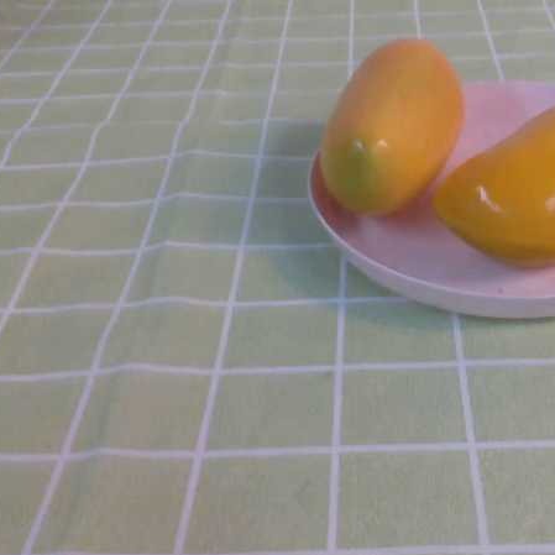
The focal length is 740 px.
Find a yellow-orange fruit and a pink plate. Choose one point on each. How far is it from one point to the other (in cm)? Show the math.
Yellow-orange fruit: pixel (393, 126), depth ≈ 31.9 cm
Pink plate: pixel (407, 252), depth ≈ 34.2 cm
Gap across the image ≈ 5.2 cm
Depth gap = 34.2 - 31.9 = 2.3 cm
Distance = √(gap across the image² + depth gap²) = √(5.2² + 2.3²) = 5.7 cm
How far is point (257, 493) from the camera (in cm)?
25.1
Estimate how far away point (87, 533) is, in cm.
24.2
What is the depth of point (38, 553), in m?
0.24
